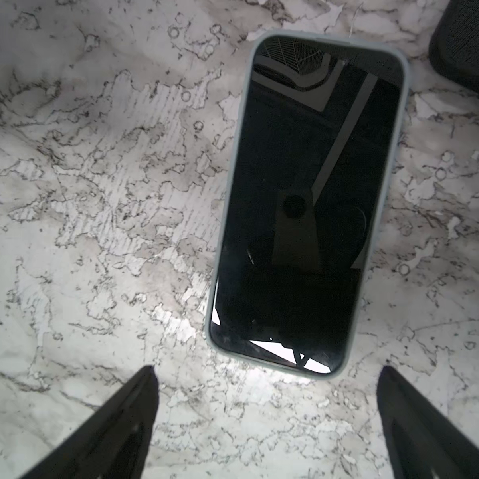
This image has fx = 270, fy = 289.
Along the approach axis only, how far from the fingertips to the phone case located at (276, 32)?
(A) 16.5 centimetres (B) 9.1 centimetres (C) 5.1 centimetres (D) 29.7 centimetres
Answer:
B
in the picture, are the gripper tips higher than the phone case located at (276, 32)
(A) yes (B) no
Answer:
B
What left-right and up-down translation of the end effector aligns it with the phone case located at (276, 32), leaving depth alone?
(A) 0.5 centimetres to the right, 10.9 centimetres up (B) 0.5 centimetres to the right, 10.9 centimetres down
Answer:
A
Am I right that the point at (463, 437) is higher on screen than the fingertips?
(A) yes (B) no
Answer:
B
